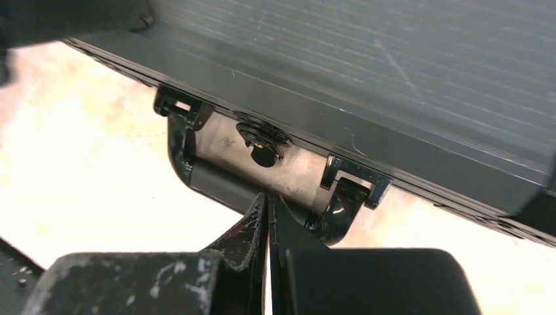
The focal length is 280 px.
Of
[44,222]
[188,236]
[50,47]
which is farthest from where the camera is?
[50,47]

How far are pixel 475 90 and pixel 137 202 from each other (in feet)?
0.772

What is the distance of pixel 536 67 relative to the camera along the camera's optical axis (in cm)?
10.0

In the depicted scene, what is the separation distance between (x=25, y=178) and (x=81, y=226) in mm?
76

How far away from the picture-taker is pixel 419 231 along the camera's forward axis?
0.187 metres

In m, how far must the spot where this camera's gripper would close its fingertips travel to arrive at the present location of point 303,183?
0.060

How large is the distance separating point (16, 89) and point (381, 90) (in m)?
0.336

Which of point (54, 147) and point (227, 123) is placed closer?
point (227, 123)

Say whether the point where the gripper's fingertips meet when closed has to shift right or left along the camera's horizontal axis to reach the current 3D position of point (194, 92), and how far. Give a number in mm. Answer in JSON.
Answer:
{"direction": "left", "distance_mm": 40}

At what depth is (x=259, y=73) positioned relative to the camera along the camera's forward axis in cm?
12.1

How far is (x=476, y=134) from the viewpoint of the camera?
0.102 m

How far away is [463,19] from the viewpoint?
4.19 inches

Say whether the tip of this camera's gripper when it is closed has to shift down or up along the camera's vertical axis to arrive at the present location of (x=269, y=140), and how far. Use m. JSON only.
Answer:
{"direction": "up", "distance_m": 0.032}

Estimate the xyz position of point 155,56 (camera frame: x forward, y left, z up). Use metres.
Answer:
(0.131, 0.057, 0.048)

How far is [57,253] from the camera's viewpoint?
24.1cm

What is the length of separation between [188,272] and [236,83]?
0.336 ft

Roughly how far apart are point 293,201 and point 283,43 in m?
0.112

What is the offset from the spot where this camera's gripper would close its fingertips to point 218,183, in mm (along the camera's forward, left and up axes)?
(49, 38, 4)

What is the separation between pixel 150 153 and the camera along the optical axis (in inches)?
9.18

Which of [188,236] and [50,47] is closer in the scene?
[188,236]

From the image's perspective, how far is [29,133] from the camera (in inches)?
10.26

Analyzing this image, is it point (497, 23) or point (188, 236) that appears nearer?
point (497, 23)

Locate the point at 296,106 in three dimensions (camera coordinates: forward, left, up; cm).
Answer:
(11.7, -0.7, 2.2)

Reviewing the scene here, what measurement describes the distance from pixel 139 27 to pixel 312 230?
14.5cm

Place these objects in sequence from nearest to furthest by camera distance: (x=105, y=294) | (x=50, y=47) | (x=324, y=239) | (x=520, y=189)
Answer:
(x=105, y=294) → (x=520, y=189) → (x=324, y=239) → (x=50, y=47)

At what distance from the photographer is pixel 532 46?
3.99 inches

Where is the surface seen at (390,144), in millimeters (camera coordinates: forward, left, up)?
(109, -43, 6)
